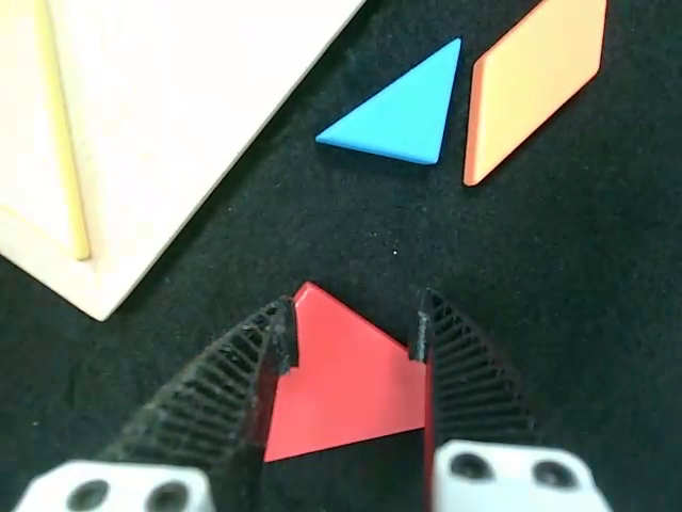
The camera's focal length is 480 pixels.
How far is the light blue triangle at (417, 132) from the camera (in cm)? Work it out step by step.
Physical size ≈ 2.4 cm
Edge pixels: (386, 87), (437, 160)
Size in the image = √((437 − 386)² + (160 − 87)²) = 89 px
Depth = focal length × physical size ÷ size in the image = 480 × 2.4 ÷ 89 = 12.9 cm
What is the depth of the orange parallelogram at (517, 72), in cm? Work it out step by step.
Physical size ≈ 2.6 cm
Edge pixels: (493, 46), (553, 112)
Size in the image = √((553 − 493)² + (112 − 46)²) = 89 px
Depth = focal length × physical size ÷ size in the image = 480 × 2.6 ÷ 89 = 14.0 cm
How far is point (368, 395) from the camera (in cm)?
14.3
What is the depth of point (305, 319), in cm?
13.7
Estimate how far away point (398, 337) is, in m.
0.15
